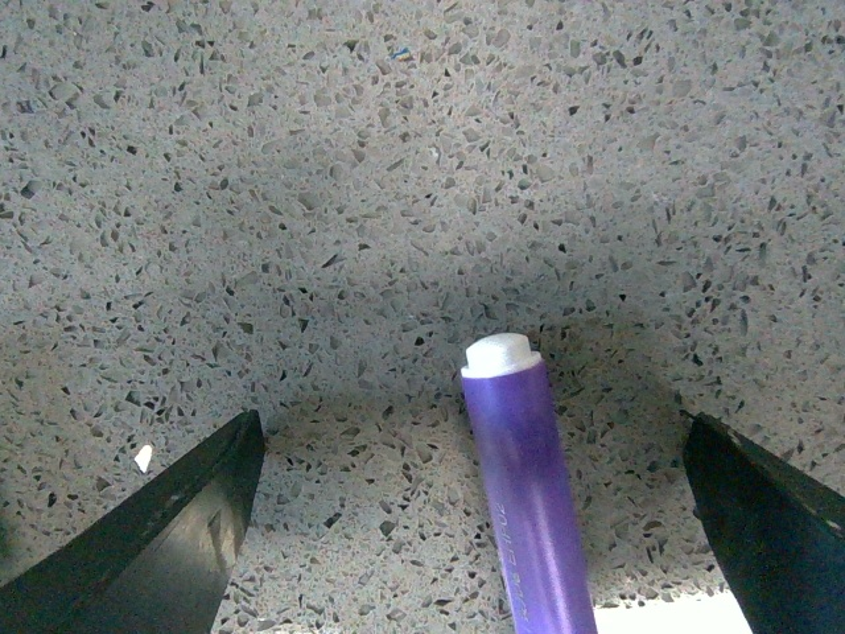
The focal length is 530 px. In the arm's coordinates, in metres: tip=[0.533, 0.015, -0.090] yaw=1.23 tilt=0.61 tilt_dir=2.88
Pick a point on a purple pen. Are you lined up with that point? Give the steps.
Purple pen: at (506, 379)
Going straight down, the gripper lands at: (468, 435)
Error right in the picture ≈ 0.006 m
Error up in the picture ≈ 0.011 m
Picture right, in the arm's axes = (cos(yaw), sin(yaw)) = (cos(1.23), sin(1.23)) = (0.334, 0.942)
Picture up, in the arm's axes = (-sin(yaw), cos(yaw)) = (-0.942, 0.334)
Move = error right × picture right + error up × picture up = 0.006 × (0.334, 0.942) + 0.011 × (-0.942, 0.334) = (-0.008, 0.009) m
Goal = tip + move = (0.533, 0.015) + (-0.008, 0.009) = (0.525, 0.024) m
Length of the move = √((-0.008)² + 0.009²) = 0.012 m
Lined up (within 0.02 m)? 0.012 < 0.02, so yes
